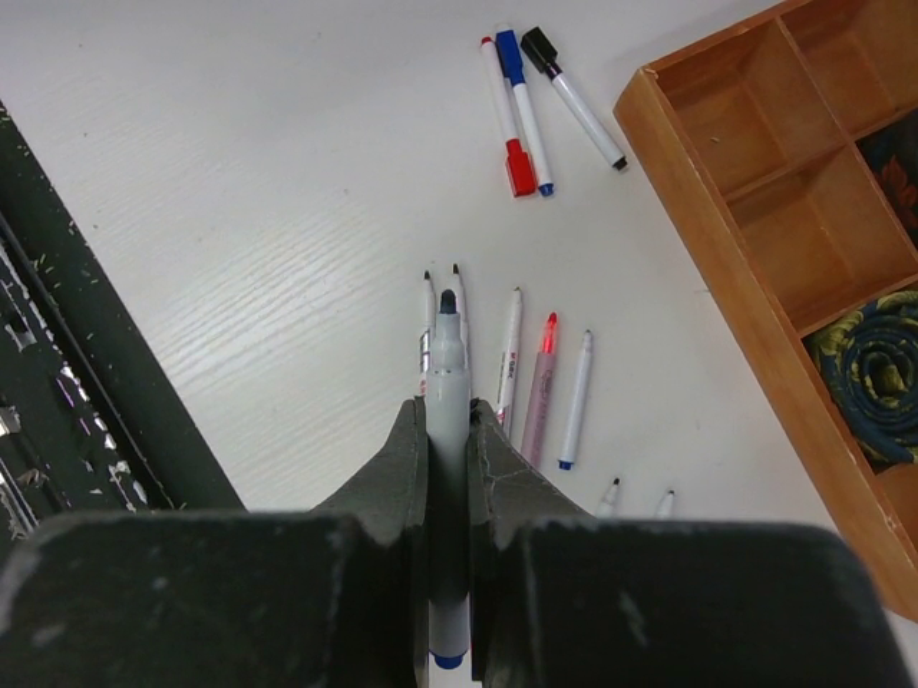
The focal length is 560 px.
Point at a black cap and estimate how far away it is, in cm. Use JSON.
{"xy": [537, 46], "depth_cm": 34.8}
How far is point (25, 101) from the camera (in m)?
0.345
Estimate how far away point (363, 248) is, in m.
0.342
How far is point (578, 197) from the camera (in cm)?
35.0
